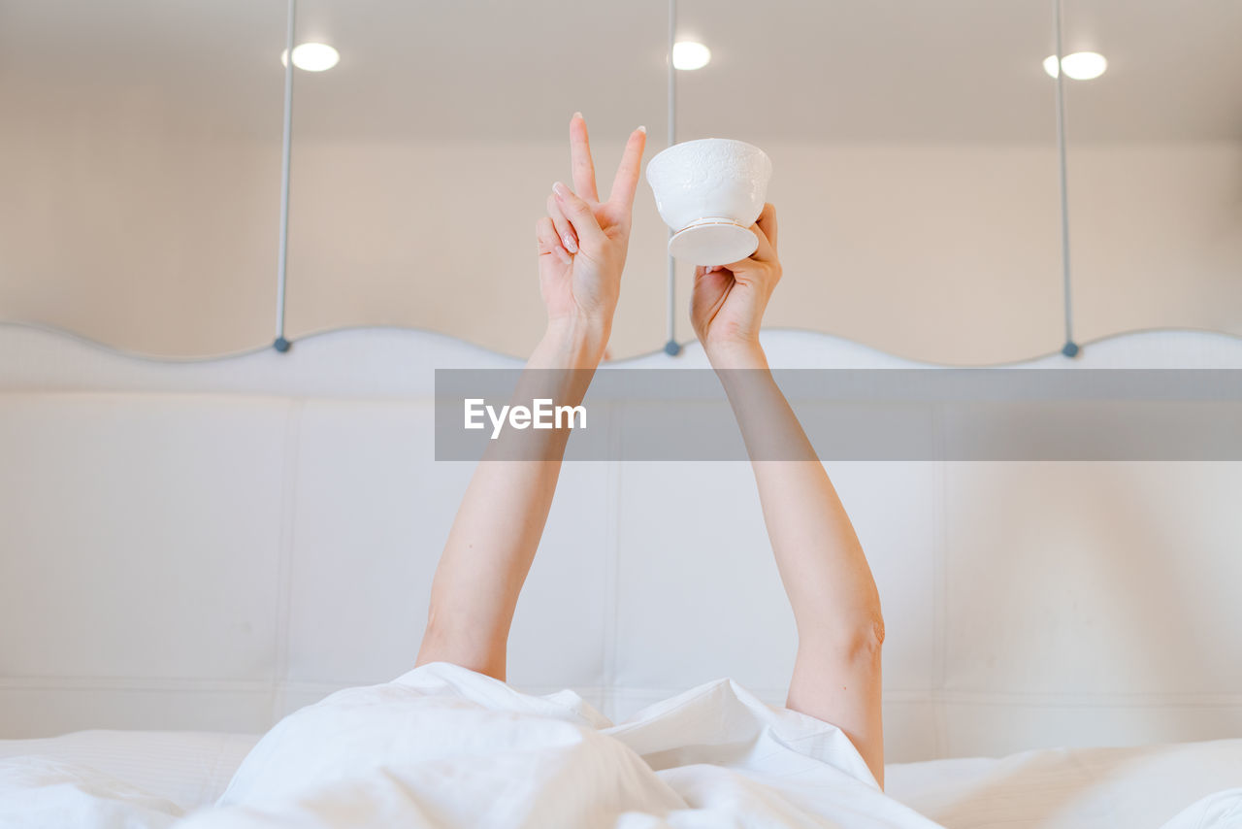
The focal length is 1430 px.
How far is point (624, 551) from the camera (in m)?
1.42
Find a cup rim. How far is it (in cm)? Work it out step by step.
Pixel: (705, 141)
Edges: (651, 156), (767, 153)
Size in pixels = sqrt((767 - 651)**2 + (156 - 153)**2) = 116 px
Actual size ~ 9.3 cm
Depth = focal length * actual size / size in pixels = 1430 * 9.3 / 116 = 114.6 cm
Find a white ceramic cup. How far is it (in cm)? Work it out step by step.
Pixel: (710, 198)
Edges: (708, 138), (713, 264)
Size in pixels = sqrt((713 - 708)**2 + (264 - 138)**2) = 126 px
Actual size ~ 10.0 cm
Depth = focal length * actual size / size in pixels = 1430 * 10.0 / 126 = 113.5 cm
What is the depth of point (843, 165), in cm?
152.2
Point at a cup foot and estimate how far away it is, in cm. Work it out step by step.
Pixel: (713, 243)
Edges: (669, 244), (758, 240)
Size in pixels = sqrt((758 - 669)**2 + (244 - 240)**2) = 89 px
Actual size ~ 7.3 cm
Depth = focal length * actual size / size in pixels = 1430 * 7.3 / 89 = 117.3 cm
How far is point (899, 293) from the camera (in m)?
1.50
